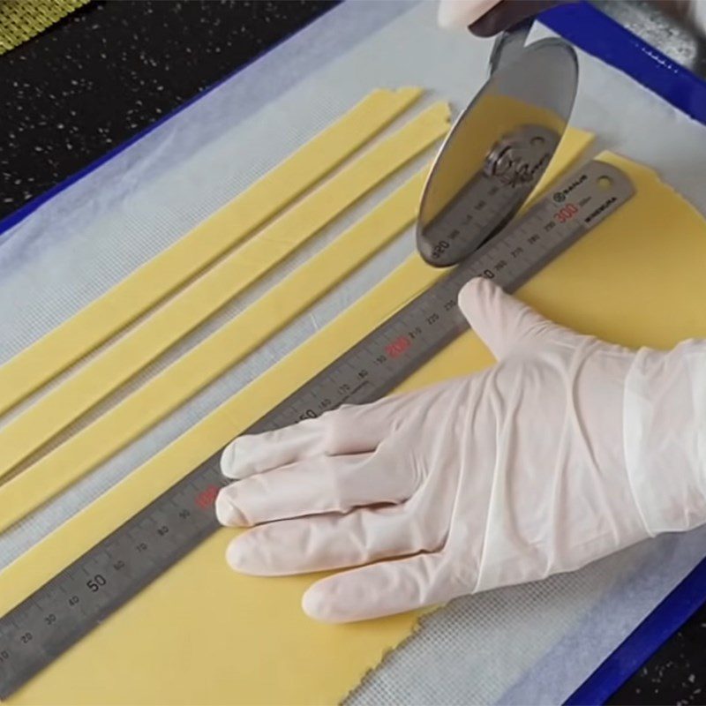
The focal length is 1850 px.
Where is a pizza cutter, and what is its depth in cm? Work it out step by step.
Position in the image: (498, 146)
Edges: (432, 264), (556, 40)
Size in the image = sqrt((556 - 432)^2 + (264 - 40)^2) = 256 px
Actual size ≈ 10.3 cm
Depth = focal length * actual size / size in the image = 1850 * 10.3 / 256 = 74.4 cm
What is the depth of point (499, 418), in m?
0.697
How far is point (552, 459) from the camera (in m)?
0.686
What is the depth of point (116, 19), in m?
0.849
